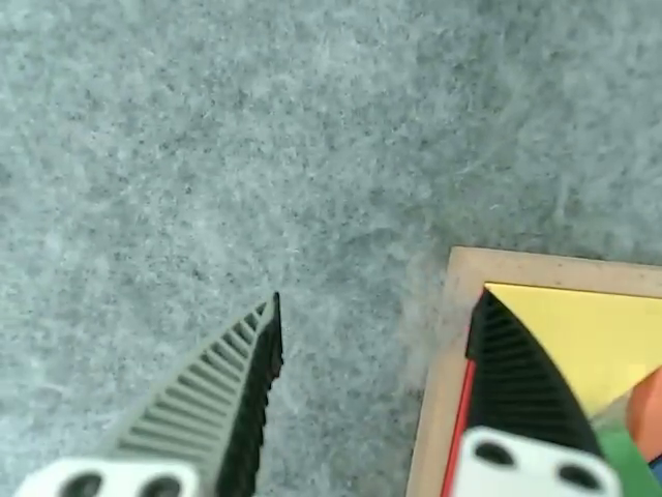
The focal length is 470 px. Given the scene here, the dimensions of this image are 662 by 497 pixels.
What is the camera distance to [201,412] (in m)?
0.09

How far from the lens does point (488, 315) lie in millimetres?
112

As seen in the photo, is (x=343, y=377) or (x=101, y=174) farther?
(x=343, y=377)

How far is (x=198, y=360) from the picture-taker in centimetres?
10.1

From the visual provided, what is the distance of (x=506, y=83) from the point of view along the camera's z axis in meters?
0.15

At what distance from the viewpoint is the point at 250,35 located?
5.41 inches

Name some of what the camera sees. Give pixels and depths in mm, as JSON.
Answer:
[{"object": "bare grey mat", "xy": [260, 136], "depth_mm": 143}, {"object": "yellow triangle", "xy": [590, 331], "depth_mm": 166}, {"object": "tray", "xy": [440, 393], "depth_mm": 164}]

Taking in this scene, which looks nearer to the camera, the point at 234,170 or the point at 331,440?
the point at 234,170

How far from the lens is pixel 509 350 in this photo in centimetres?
9.8

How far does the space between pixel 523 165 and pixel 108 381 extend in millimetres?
155

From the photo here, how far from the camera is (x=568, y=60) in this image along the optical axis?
150 mm

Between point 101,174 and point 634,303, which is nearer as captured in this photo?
point 101,174

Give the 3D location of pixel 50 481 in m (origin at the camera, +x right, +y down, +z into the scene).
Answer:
(-0.042, 0.035, 0.070)

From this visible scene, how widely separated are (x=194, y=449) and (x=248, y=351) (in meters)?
0.03

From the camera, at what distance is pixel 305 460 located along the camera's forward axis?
0.552ft

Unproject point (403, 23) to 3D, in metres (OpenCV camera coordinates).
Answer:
(0.023, -0.069, 0.142)

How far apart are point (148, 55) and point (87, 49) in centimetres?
1.7

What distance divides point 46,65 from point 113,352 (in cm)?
8.8
